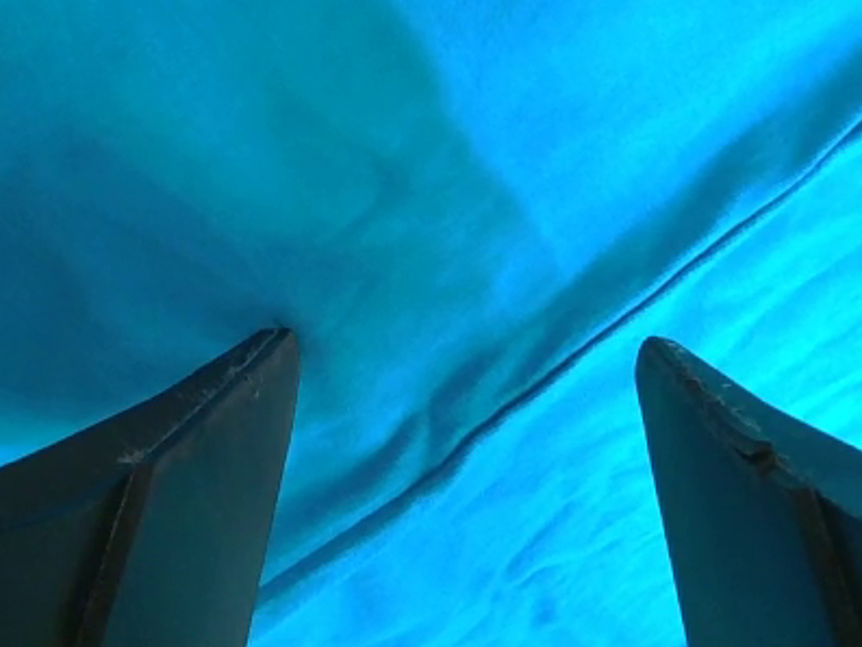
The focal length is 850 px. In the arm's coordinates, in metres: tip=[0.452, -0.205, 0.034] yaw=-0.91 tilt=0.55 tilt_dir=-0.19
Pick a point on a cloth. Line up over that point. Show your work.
Cloth: at (461, 53)
Going straight down, the gripper lands at: (427, 302)
Error right in the image ≈ 0.006 m
Error up in the image ≈ 0.050 m
Image right, in the arm's axes = (cos(yaw), sin(yaw)) = (cos(-0.91), sin(-0.91)) = (0.614, -0.790)
Image up, in the arm's axes = (-sin(yaw), cos(yaw)) = (0.790, 0.614)
Move = error right × image right + error up × image up = 0.006 × (0.614, -0.790) + 0.050 × (0.790, 0.614) = (0.043, 0.026) m
New position = tip + move = (0.452, -0.205) + (0.043, 0.026) = (0.495, -0.179) m
Distance to move = √(0.043² + 0.026²) = 0.050 m
Lined up to begin with (within 0.02 m)? 0.050 ≥ 0.02, so no
